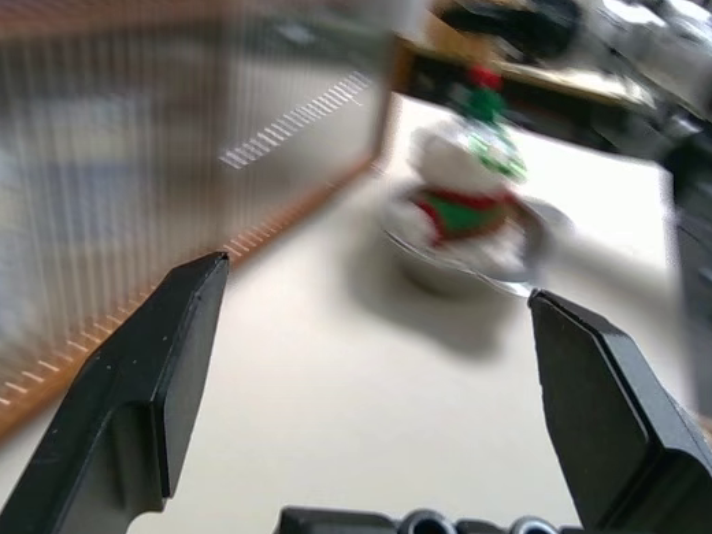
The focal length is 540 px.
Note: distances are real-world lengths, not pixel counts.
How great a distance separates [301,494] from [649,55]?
0.406 metres

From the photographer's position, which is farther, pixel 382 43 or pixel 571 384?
pixel 382 43

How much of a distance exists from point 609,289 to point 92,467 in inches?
15.53

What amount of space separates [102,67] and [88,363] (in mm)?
155

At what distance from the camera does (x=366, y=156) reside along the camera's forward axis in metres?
0.473

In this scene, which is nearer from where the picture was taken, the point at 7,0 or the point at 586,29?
the point at 7,0

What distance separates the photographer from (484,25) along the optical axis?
0.414 metres

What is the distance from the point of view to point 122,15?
0.189 m

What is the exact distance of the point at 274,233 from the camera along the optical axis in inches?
14.65

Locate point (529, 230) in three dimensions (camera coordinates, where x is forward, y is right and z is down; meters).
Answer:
(0.379, 0.121, -0.026)

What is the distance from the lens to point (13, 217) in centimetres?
18.1

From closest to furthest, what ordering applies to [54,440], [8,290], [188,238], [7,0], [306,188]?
[54,440]
[7,0]
[8,290]
[188,238]
[306,188]

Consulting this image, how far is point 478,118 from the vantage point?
13.71 inches

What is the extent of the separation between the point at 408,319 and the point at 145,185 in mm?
170

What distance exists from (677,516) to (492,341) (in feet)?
0.835

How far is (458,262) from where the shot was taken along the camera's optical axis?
0.355 m

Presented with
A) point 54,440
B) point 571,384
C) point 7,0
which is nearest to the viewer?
point 54,440

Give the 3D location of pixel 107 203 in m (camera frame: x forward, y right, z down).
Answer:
(0.219, -0.102, -0.026)

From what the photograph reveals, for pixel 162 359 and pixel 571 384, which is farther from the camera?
pixel 571 384

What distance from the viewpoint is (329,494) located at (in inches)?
8.67

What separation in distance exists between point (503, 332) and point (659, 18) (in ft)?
0.919

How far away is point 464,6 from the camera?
0.414 m

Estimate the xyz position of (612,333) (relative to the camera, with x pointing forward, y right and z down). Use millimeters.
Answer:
(89, 42, 11)
